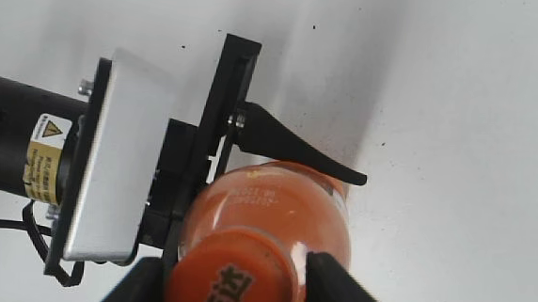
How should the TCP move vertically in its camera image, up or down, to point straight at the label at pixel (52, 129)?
up
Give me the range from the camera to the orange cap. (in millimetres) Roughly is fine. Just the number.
102
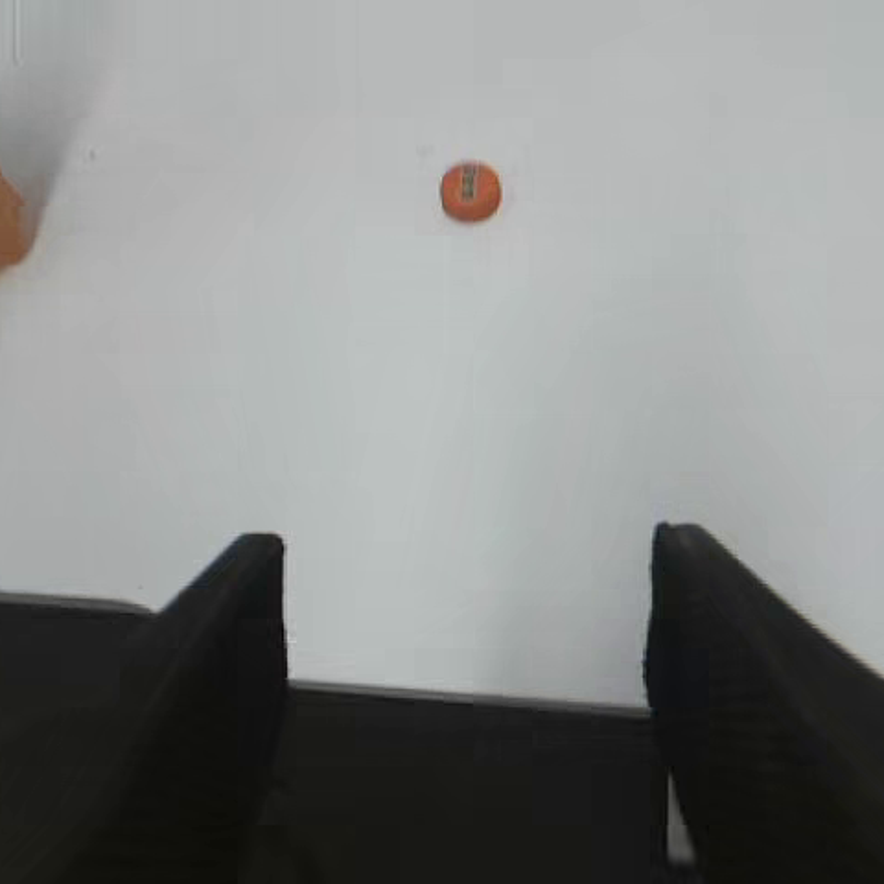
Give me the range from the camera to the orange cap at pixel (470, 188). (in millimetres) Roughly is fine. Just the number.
397
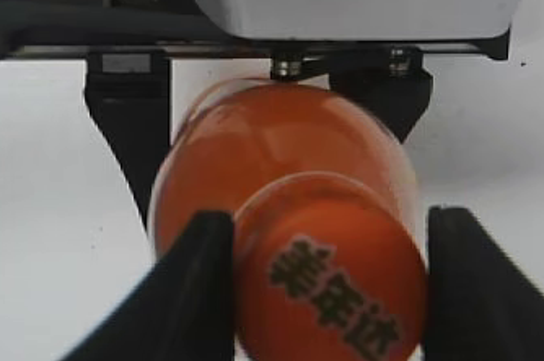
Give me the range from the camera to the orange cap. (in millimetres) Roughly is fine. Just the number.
111
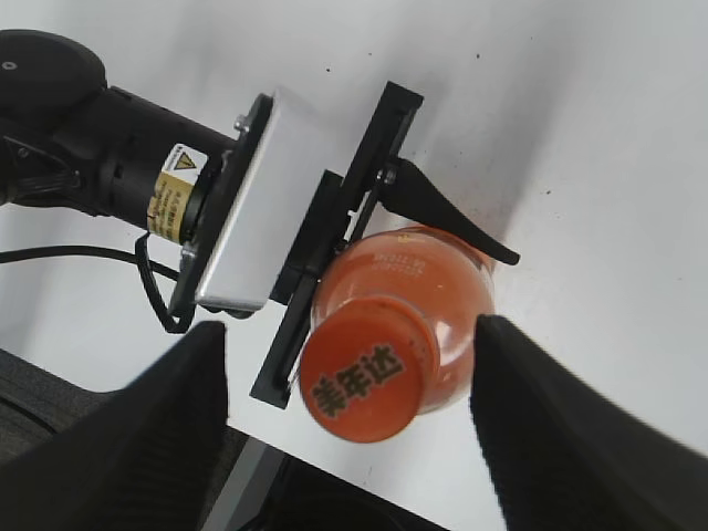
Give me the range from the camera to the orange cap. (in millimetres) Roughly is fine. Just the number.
115
